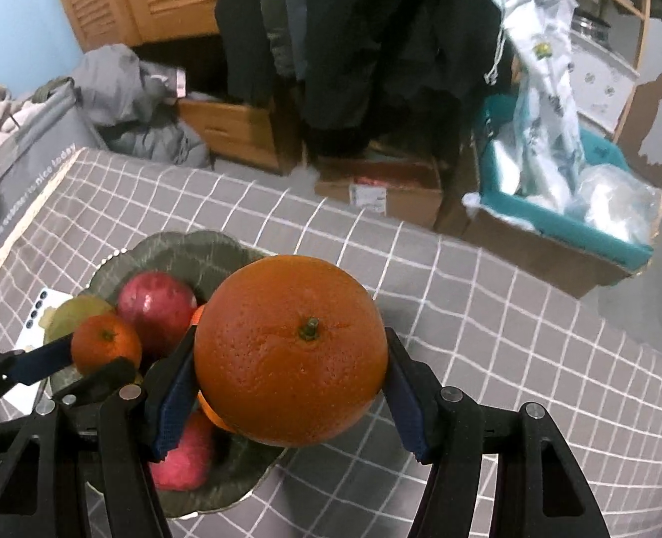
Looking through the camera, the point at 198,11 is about 44 cm away.
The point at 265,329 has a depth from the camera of 8 cm.
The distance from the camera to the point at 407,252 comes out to 27 cm.
